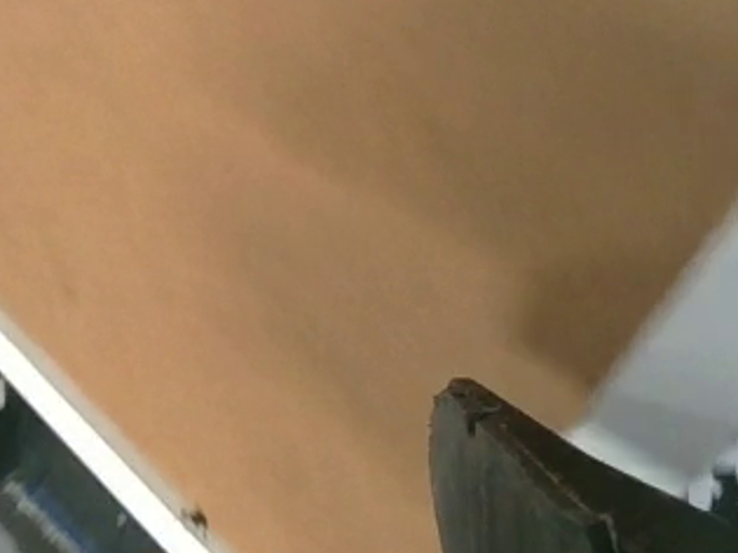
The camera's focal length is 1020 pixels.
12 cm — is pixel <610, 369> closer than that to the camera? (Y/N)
N.
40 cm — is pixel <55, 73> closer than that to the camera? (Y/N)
Y.
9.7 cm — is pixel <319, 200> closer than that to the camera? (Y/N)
N.
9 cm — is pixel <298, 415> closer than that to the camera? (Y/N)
N.
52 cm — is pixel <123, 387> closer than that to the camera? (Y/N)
Y.
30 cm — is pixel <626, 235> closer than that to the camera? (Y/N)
Y.
